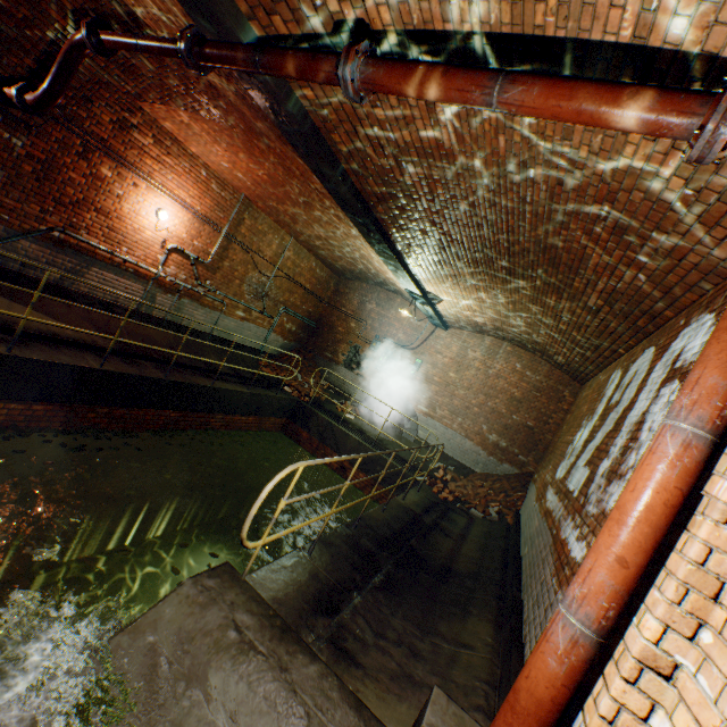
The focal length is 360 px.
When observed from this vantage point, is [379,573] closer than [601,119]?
No

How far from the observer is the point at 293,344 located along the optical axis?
1407 centimetres

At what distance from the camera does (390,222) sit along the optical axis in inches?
241

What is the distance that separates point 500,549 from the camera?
6.30 meters

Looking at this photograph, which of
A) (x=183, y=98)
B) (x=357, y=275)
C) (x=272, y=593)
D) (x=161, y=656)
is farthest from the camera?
(x=357, y=275)

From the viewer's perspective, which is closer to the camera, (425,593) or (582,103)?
(582,103)

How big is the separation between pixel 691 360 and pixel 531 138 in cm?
236

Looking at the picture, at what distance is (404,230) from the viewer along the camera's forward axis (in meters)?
6.26

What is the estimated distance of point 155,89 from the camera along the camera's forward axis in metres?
5.83

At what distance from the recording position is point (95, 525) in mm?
7578

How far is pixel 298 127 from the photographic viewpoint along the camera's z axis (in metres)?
4.24

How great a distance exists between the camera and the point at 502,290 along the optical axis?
24.2 ft

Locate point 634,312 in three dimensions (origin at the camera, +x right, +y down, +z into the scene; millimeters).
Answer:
(3663, -683, 4914)

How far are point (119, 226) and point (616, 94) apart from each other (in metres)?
8.57

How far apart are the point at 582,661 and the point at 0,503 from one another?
320 inches

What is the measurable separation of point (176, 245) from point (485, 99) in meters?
8.16

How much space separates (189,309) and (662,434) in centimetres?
1016

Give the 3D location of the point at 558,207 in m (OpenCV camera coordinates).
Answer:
(2.14, -1.72, 4.00)

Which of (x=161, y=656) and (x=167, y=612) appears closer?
(x=161, y=656)

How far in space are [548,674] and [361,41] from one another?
398 centimetres

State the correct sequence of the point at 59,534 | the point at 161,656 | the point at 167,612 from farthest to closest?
the point at 59,534 → the point at 167,612 → the point at 161,656

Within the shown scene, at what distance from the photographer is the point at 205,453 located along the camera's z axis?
9328mm

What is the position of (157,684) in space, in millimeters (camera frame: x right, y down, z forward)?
(-1211, 1885, 2135)
